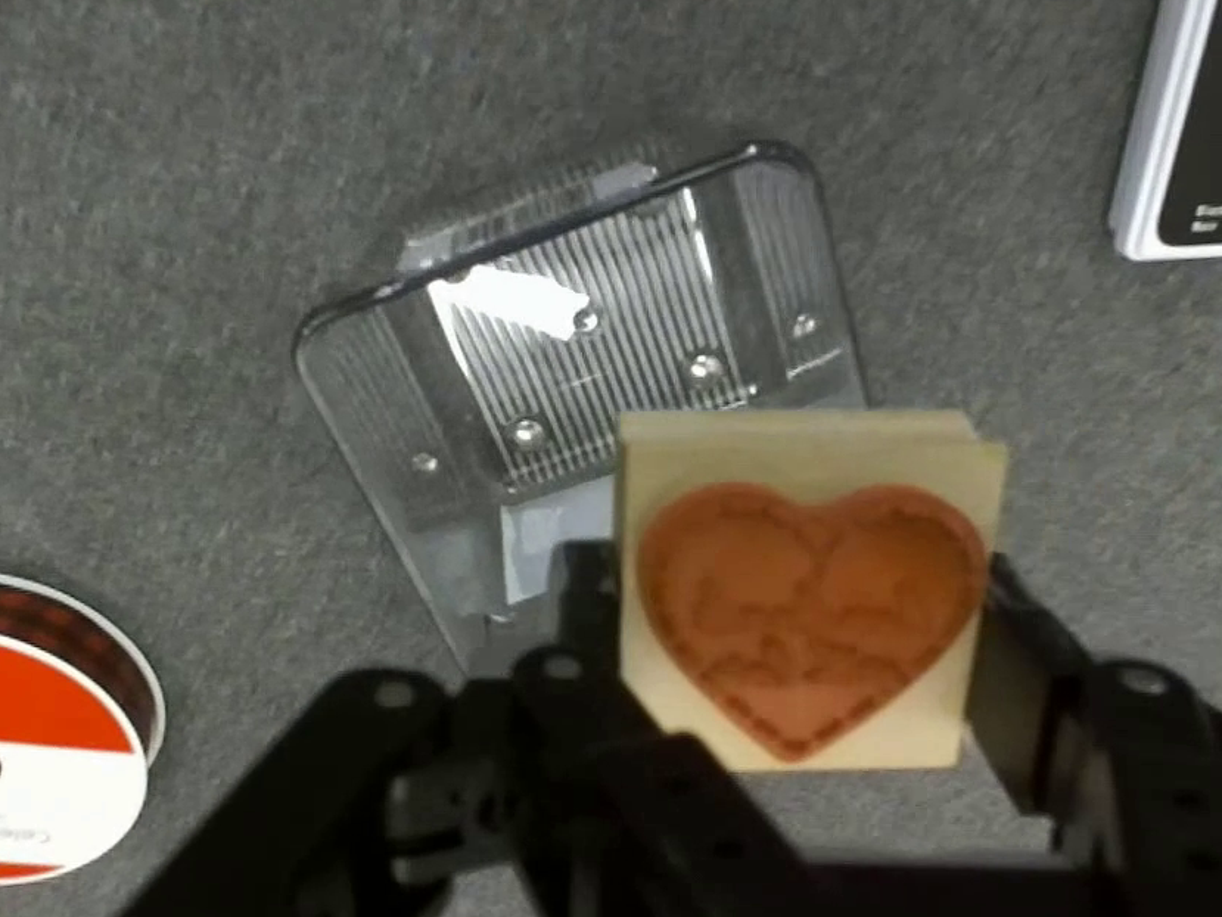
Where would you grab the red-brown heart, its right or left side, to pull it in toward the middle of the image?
left
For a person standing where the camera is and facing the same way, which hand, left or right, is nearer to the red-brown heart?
right
